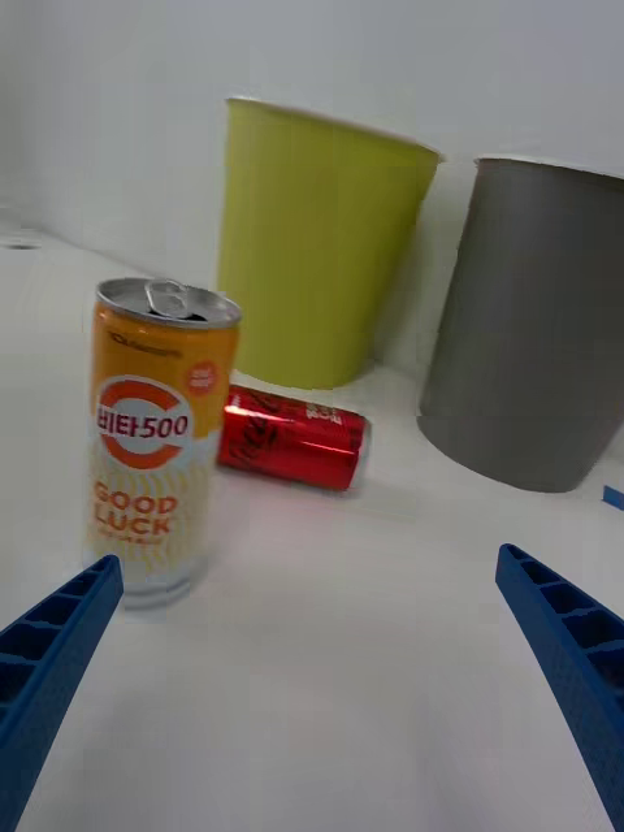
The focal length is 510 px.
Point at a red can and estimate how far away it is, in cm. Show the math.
Pixel: (291, 437)
Opposite edges: (284, 479), (302, 401)
Size in the image = sqrt((302 - 284)^2 + (479 - 401)^2) = 80 px
Physical size: about 5.2 cm
Distance from the camera = focal length * physical size / size in the image = 510 * 5.2 / 80 = 33.1 cm
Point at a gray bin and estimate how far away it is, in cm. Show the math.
Pixel: (533, 325)
Opposite edges: (504, 482), (580, 170)
Size in the image = sqrt((580 - 504)^2 + (482 - 170)^2) = 321 px
Physical size: about 22.9 cm
Distance from the camera = focal length * physical size / size in the image = 510 * 22.9 / 321 = 36.4 cm
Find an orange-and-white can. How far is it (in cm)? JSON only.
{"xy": [159, 443], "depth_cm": 18.3}
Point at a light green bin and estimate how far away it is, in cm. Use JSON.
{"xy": [319, 247], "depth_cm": 42.5}
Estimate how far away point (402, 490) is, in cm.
36.7
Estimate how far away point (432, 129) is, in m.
0.508
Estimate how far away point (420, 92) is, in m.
0.502
